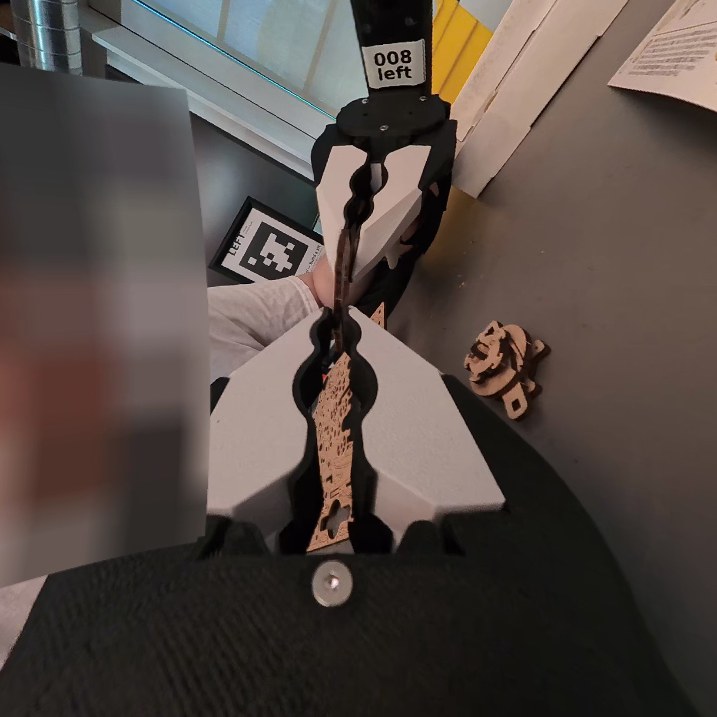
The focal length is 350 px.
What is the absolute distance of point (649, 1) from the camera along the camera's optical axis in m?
0.178

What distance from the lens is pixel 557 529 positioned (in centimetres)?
6.5

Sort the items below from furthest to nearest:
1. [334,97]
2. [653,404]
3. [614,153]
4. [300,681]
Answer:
[334,97], [614,153], [653,404], [300,681]

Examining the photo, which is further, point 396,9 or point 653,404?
point 396,9

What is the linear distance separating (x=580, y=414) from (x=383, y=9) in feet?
0.758

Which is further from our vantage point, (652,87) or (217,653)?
(652,87)

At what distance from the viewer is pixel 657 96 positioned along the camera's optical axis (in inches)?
5.63

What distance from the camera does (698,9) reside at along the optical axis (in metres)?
0.127

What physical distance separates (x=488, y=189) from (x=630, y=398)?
22.2 cm

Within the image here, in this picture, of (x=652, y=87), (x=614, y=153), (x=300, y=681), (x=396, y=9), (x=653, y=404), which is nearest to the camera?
(x=300, y=681)

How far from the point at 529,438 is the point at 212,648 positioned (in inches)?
4.51

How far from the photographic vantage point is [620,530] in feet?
0.300

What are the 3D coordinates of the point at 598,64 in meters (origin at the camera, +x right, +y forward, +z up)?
(0.134, 0.197, 0.167)

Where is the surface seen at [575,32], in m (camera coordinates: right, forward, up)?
(0.128, 0.206, 0.196)

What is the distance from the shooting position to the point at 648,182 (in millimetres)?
128

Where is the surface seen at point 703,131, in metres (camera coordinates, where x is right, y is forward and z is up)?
(0.111, 0.117, 0.074)

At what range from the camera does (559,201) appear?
0.174m

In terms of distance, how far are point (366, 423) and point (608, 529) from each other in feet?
0.220

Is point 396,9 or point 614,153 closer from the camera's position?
point 614,153

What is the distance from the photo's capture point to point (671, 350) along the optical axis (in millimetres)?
98

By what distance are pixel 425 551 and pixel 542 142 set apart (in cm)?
25.3

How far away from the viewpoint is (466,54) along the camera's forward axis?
36.3cm

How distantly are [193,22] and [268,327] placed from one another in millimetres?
3168
